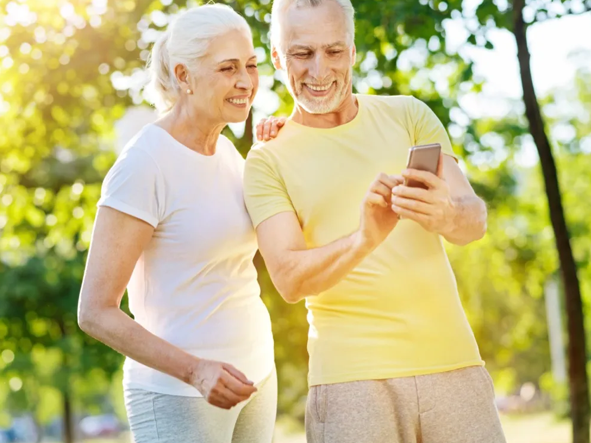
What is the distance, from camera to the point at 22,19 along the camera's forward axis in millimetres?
8809

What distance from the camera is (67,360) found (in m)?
18.2

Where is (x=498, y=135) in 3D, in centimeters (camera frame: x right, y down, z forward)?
(245, -103, 1080)

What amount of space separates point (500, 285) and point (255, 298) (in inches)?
639

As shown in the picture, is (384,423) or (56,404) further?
(56,404)

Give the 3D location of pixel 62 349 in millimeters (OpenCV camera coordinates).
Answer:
(-4638, 2544, 17772)

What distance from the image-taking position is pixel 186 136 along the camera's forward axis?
128 inches

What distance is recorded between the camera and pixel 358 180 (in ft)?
9.84

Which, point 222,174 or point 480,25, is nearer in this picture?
point 222,174

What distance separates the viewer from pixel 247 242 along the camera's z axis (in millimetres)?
3220

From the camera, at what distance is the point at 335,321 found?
2949 mm

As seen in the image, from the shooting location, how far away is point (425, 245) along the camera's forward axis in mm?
2977

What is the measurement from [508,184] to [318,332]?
10.4 m

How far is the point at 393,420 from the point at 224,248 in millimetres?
828

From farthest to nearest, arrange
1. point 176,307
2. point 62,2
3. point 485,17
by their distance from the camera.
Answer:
1. point 62,2
2. point 485,17
3. point 176,307

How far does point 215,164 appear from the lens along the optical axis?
129 inches

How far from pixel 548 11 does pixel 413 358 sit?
5.54m

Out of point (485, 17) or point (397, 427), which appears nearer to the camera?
point (397, 427)

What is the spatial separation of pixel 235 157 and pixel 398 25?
3527 mm

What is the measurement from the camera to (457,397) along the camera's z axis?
2.89m

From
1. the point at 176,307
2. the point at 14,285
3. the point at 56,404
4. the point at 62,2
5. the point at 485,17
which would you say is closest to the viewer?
the point at 176,307

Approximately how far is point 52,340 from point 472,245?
872cm

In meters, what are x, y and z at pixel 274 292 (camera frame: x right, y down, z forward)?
(-0.23, 0.80, 10.03)
